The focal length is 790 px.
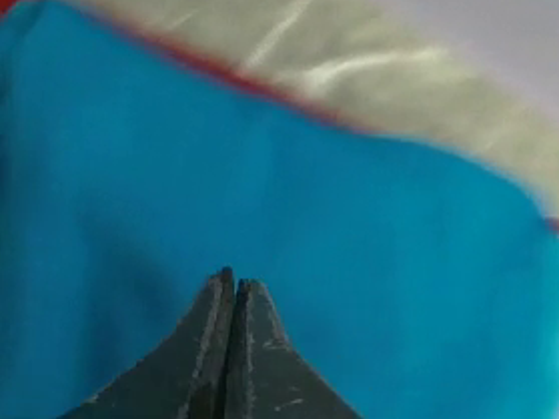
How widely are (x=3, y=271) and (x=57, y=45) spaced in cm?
6.6

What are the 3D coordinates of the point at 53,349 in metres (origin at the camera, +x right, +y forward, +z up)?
(-0.058, 0.200, -0.036)

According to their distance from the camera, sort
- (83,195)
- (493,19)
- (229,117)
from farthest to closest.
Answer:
(493,19) > (229,117) > (83,195)

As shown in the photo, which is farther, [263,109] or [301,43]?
[301,43]

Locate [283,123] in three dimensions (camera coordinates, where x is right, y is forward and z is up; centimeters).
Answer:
(0.1, 25.3, 2.8)

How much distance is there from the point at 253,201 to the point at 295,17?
0.120 metres

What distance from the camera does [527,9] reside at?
12.84 inches

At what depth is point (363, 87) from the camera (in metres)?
0.343

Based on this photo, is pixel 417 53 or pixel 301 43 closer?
pixel 301 43

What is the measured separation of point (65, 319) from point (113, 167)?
0.044 m

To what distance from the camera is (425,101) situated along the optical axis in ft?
1.170

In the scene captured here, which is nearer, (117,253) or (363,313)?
(117,253)

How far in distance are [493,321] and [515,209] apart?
4.3cm

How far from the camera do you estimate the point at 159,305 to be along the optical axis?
21.8 cm

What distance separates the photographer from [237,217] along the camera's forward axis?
237 mm

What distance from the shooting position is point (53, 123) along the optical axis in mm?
214

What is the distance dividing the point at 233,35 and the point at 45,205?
0.450ft

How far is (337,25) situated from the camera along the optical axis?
1.110ft

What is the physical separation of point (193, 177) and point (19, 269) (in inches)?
2.27

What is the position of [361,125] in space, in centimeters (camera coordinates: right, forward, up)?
(3.6, 34.1, 3.7)

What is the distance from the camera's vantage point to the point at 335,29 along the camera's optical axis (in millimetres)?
338

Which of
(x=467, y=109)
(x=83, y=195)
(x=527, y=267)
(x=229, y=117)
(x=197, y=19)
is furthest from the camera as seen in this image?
(x=467, y=109)

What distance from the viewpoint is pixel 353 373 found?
246 mm
